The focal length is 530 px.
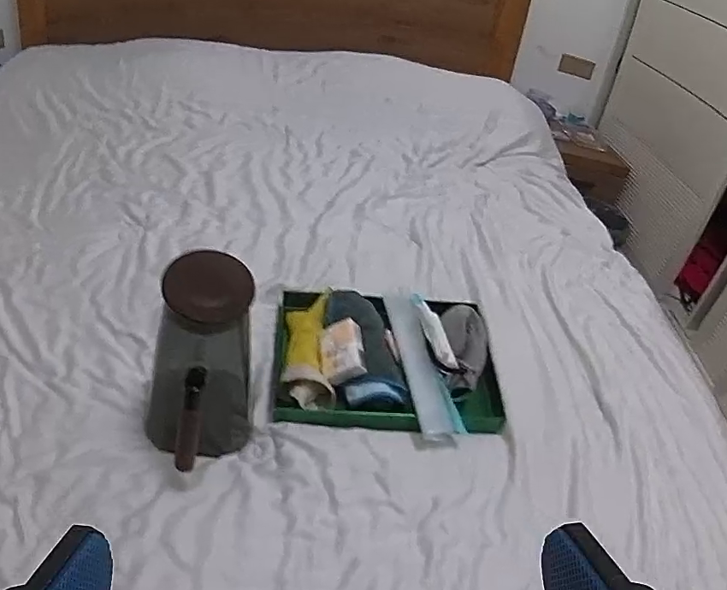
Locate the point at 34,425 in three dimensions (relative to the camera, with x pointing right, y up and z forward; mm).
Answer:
(-381, -140, 535)

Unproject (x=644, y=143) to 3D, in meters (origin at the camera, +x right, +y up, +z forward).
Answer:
(0.995, 0.570, 1.701)

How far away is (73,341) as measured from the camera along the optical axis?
2.120 ft

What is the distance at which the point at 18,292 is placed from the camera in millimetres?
700

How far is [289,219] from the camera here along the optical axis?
3.128 ft

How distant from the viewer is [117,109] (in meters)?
1.243

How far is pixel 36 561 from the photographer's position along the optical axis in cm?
41.1

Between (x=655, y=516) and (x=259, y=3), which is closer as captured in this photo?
(x=655, y=516)

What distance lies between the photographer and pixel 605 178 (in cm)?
179.5

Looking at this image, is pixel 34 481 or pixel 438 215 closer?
pixel 34 481

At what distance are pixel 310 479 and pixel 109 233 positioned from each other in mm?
561

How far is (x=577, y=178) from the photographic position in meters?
1.804

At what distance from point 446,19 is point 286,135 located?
2.700 feet

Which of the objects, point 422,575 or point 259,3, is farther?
point 259,3

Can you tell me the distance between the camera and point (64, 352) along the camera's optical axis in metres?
0.629

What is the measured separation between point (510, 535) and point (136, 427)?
43.5 cm

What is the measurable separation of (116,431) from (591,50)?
1.971 m
